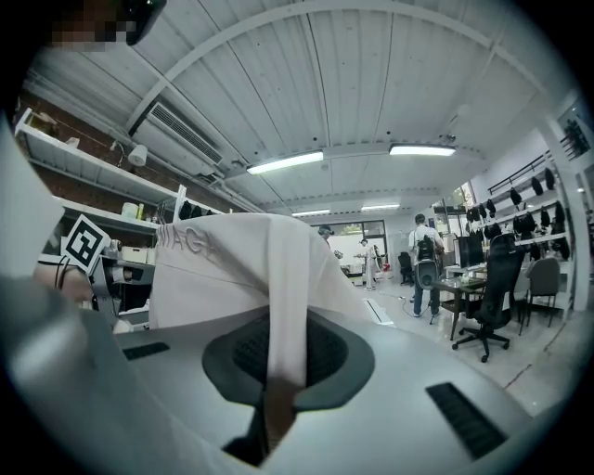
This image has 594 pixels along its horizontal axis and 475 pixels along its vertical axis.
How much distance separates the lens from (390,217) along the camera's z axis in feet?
14.90

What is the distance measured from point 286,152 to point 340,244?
11.605 ft

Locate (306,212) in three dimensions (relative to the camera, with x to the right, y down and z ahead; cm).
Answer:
(33.9, -76.1, 471.8)

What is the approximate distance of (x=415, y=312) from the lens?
190.4 centimetres

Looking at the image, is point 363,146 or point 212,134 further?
point 363,146

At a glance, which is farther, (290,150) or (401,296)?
(401,296)

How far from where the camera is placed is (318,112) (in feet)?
5.01

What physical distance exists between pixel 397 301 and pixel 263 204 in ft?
15.79

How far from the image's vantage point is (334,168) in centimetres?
283.4

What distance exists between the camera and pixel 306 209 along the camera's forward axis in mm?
4691

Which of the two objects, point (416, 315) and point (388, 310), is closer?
point (416, 315)

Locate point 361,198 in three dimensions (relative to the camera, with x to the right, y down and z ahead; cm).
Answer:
(193.6, -108.7, 391.8)

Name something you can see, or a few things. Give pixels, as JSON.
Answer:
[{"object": "cloth", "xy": [233, 261]}]

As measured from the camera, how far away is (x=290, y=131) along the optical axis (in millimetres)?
1847

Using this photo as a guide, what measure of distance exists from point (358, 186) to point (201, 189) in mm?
3915

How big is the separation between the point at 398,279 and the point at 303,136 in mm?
5478

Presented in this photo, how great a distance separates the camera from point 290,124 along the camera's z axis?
172.5cm

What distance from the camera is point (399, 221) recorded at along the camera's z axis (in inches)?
175.84
